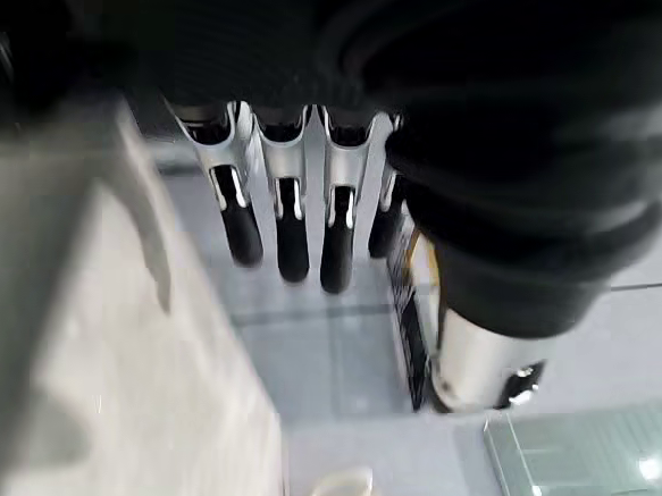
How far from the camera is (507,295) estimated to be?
0.076 metres

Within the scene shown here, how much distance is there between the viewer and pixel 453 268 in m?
0.079

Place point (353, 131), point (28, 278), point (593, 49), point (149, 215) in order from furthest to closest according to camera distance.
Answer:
point (353, 131) > point (149, 215) > point (28, 278) > point (593, 49)

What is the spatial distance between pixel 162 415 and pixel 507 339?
3.43 inches

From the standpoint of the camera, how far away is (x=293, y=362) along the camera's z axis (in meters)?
0.501

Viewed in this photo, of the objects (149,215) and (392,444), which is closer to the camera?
(149,215)

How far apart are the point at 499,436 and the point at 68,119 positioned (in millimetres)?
530

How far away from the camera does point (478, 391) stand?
0.368 feet

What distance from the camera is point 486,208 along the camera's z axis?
62 millimetres

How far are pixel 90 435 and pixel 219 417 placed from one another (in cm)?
7.7

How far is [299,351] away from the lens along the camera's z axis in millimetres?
510

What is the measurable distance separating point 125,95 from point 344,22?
52 mm

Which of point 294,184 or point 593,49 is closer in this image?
point 593,49

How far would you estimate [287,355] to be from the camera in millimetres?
507

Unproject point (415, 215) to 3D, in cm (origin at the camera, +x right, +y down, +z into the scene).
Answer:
(1.8, -0.7, 7.8)

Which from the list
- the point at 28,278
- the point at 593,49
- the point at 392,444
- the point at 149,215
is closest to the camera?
the point at 593,49

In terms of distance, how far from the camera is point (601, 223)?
0.055m

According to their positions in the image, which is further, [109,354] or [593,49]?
[109,354]

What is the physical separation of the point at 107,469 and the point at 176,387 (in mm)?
32

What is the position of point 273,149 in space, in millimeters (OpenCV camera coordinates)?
(-22, -37, 137)

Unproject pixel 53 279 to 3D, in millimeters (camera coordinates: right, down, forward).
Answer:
(-53, 6, 68)

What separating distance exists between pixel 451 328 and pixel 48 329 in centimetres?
9.2

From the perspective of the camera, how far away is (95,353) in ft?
0.224
